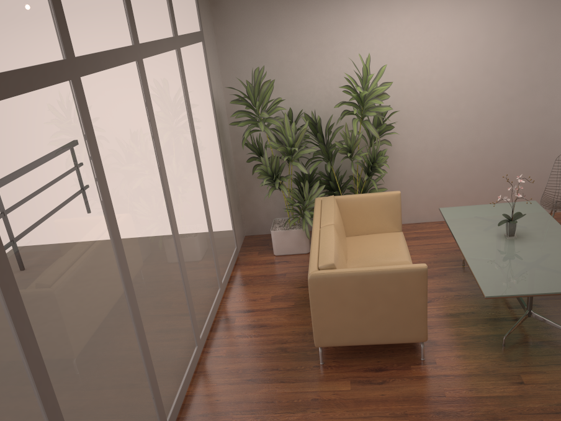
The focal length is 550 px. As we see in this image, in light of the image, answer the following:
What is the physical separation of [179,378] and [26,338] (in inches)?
77.9

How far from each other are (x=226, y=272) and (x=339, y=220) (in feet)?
4.70

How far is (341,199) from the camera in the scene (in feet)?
18.3

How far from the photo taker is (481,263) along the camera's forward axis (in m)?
4.36

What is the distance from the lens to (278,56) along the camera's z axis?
627 cm

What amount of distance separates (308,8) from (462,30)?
5.41 ft

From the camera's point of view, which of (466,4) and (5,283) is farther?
(466,4)

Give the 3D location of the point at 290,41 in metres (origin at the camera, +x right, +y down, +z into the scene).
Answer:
(0.11, -1.85, 6.20)

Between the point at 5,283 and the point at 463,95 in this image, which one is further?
the point at 463,95

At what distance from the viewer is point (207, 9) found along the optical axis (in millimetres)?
6018

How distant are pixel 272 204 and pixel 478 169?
8.14 ft

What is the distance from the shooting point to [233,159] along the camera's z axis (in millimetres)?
6685

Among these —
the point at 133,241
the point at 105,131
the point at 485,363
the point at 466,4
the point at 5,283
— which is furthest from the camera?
the point at 466,4

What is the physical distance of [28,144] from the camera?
2.34 metres

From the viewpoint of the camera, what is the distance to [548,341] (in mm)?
4205

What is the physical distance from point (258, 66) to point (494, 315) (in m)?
3.67

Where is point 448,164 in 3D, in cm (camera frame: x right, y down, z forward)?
(198, -54, 651)

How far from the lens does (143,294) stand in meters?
3.44

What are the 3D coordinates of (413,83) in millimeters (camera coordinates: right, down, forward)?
(1480, -1403, 6237)

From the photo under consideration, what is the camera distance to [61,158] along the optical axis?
2.61 meters

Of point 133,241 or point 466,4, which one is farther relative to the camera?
point 466,4

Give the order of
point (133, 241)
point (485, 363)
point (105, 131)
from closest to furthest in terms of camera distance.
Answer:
point (105, 131) → point (133, 241) → point (485, 363)

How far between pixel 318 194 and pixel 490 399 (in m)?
2.94
